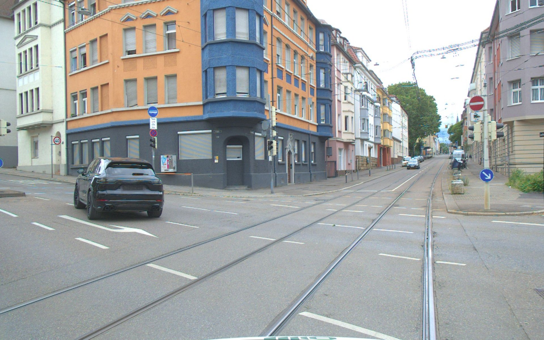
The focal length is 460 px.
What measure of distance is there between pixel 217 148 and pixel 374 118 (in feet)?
168

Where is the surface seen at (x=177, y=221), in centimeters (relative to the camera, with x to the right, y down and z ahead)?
(-273, 143, 1260)

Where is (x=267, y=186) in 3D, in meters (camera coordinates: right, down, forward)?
(-0.62, 1.23, 31.11)

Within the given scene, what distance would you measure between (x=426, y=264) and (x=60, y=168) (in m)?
36.3

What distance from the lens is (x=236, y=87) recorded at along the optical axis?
27102mm

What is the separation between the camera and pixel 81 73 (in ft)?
113

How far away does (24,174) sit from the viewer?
120 feet

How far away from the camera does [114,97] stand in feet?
102

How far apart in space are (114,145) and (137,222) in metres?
20.7

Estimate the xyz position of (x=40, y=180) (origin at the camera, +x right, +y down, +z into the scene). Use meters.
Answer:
(-17.07, 0.88, 33.14)

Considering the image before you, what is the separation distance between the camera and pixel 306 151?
40.2 metres

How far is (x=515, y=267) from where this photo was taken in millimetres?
7055

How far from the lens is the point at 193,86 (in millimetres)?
28926

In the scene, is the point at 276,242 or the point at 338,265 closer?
the point at 338,265

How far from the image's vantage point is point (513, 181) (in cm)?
2660

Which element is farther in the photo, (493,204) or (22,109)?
(22,109)

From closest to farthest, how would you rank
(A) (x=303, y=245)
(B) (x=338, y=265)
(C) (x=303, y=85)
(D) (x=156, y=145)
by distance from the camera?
(B) (x=338, y=265), (A) (x=303, y=245), (D) (x=156, y=145), (C) (x=303, y=85)

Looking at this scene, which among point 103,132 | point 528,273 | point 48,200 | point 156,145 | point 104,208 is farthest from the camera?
point 103,132

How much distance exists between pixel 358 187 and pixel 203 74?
41.9 feet

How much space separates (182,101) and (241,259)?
22.6 metres

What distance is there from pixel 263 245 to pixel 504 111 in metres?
31.9

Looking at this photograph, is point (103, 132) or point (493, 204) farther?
point (103, 132)

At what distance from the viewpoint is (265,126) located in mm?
27907
